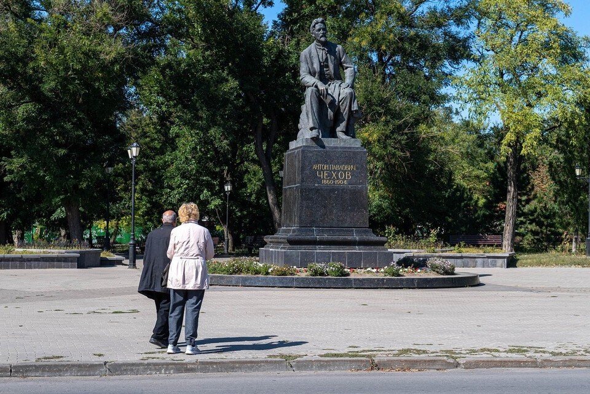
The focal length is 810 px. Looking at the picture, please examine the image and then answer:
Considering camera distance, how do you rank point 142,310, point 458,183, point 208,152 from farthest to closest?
point 458,183 > point 208,152 > point 142,310

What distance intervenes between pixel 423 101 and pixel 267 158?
8.10 metres

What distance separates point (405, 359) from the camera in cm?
875

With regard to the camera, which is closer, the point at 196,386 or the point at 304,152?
the point at 196,386

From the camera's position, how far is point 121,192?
5316 centimetres

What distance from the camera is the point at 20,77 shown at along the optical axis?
116 ft

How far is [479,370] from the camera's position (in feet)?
28.3

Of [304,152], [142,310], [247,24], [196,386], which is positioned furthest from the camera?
[247,24]

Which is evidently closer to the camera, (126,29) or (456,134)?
(126,29)

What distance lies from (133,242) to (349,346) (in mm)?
20966

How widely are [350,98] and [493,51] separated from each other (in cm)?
2388

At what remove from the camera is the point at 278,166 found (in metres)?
45.9

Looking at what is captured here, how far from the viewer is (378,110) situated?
3828 centimetres

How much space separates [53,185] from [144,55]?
25.1 ft

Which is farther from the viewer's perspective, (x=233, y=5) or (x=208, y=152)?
(x=208, y=152)

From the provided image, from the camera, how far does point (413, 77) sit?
129ft

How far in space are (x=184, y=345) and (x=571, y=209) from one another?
40.6m

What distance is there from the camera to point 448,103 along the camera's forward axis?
137 ft

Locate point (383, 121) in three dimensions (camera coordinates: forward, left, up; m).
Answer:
(37.88, -4.11, 3.51)

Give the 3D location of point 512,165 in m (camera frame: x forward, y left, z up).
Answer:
(42.47, -11.38, 1.65)

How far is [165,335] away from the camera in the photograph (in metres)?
9.44

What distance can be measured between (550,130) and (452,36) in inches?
290

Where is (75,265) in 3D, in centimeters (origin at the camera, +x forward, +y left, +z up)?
(2822, 760, -236)
